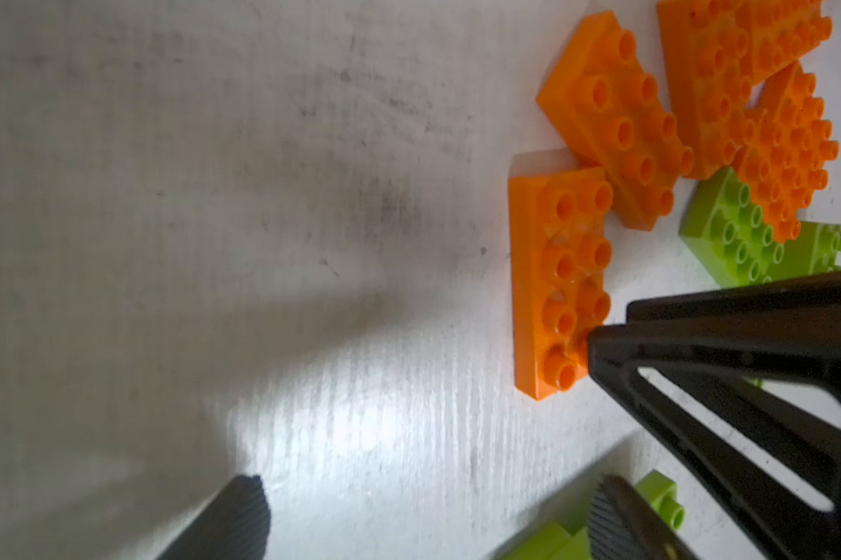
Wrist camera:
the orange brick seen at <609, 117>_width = 1.2 in
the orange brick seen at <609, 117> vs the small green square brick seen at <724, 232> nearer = the orange brick
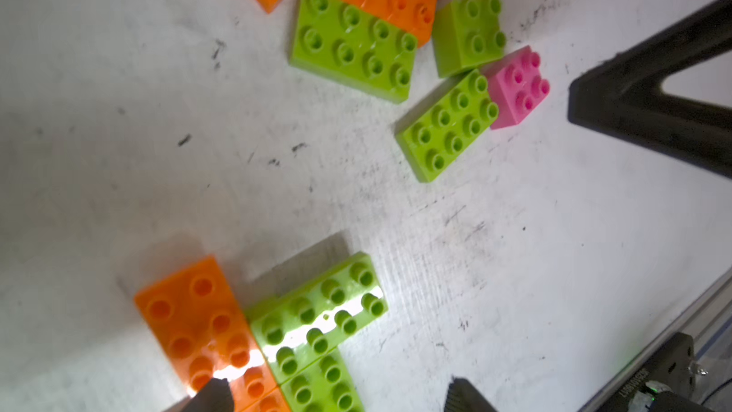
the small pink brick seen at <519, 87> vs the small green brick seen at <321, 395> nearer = the small green brick
